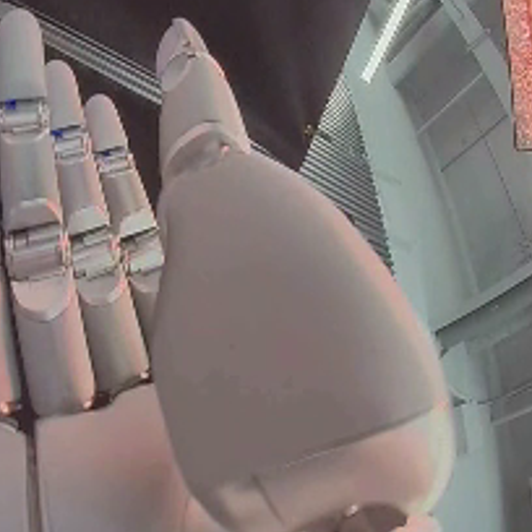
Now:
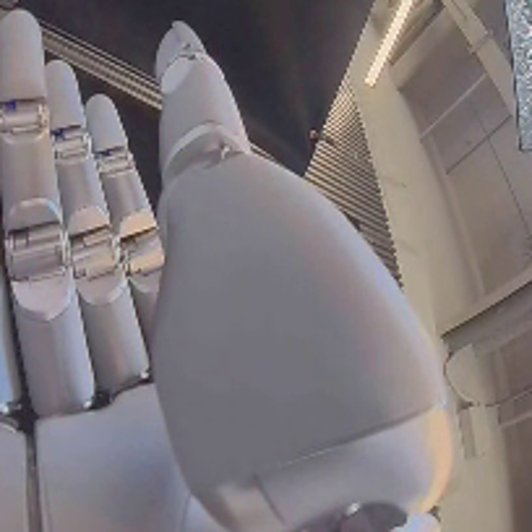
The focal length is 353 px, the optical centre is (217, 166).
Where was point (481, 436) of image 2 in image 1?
[473, 434]
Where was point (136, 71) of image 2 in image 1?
[134, 65]
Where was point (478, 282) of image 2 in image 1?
[471, 280]
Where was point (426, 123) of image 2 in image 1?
[422, 121]
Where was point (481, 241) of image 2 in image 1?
[474, 239]
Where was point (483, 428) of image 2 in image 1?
[475, 426]
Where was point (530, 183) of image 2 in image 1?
[525, 183]
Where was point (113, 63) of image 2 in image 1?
[110, 56]
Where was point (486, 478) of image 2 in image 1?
[477, 475]
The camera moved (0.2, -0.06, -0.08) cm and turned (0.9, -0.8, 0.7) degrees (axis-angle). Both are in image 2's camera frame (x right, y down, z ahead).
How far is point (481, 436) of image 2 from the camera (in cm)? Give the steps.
In image 1: (473, 434)
Lens distortion: too large to triangulate
Depth by eye ~ 154.5 cm
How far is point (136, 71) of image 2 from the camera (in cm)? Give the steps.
In image 1: (134, 65)
Lens distortion: too large to triangulate
Depth by eye ~ 115.4 cm
